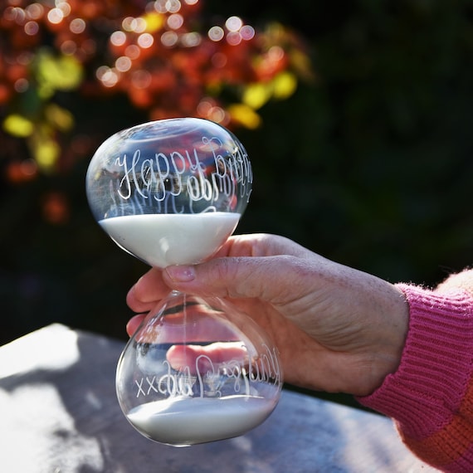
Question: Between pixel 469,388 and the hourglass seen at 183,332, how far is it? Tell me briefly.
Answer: Roughly 14.1 cm.

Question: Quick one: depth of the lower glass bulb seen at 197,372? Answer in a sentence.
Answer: It's roughly 53.4 cm from the lens.

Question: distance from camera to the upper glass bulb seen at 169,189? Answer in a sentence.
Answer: The depth is 51.4 cm.

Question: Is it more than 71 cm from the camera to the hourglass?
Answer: Nope

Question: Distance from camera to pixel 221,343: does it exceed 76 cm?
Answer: Nope

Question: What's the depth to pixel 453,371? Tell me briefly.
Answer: Roughly 55.1 cm.

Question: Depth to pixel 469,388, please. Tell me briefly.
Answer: About 55.1 cm from the camera.

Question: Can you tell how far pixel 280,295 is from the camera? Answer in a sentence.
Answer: It's 55.1 cm away.

